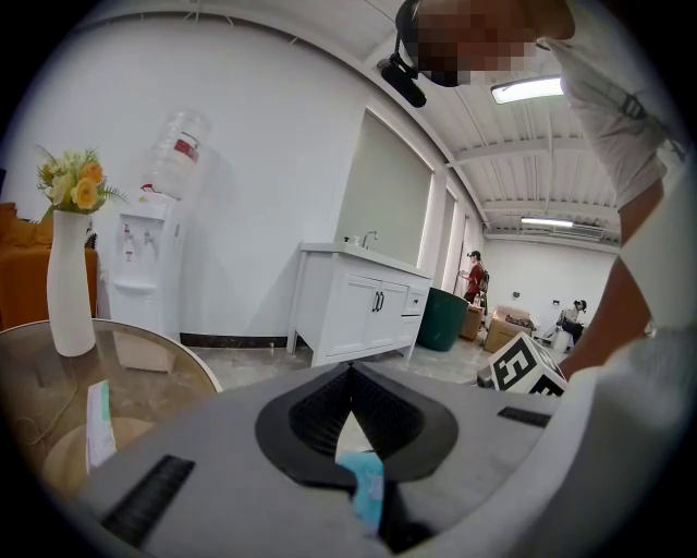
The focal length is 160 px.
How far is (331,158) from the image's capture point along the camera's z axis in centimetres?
116.6

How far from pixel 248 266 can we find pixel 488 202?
468.7cm

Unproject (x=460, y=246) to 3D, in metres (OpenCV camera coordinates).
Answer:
(2.433, -0.719, 3.181)

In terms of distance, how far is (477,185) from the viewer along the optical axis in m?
2.61

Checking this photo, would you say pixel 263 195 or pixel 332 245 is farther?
pixel 263 195

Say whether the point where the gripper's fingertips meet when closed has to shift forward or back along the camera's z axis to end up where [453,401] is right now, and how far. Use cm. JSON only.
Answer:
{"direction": "back", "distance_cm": 6.0}

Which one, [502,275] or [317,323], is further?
[502,275]

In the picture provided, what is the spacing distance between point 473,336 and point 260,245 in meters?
3.24

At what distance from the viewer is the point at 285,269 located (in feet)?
3.69

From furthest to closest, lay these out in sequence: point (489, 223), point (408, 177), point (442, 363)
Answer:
point (489, 223)
point (408, 177)
point (442, 363)

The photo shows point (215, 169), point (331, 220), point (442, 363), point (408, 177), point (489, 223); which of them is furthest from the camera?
point (489, 223)

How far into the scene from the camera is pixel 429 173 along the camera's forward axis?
2203 millimetres

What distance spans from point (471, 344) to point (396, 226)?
215.1cm

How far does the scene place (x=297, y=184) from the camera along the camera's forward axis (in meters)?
1.06

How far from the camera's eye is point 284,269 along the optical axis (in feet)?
3.67

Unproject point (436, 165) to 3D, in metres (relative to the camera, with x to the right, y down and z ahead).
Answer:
(1.379, -1.817, 2.123)

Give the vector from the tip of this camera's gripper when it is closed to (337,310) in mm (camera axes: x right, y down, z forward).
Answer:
(-69, 102, 719)

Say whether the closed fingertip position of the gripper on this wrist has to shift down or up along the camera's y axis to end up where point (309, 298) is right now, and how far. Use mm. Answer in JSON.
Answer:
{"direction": "down", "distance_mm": 62}

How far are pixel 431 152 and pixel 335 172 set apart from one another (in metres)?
1.86

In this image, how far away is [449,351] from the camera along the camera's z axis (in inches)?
70.46

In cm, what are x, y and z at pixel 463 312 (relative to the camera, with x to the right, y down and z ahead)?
(133.5, 38.2, 168.4)

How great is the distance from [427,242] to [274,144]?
221.7cm

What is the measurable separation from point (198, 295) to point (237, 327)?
33.3 cm

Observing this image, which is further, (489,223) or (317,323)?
(489,223)

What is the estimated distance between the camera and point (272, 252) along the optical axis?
3.454 ft

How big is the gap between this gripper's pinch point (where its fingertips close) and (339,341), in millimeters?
818

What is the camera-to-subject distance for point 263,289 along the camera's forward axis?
105.2 centimetres
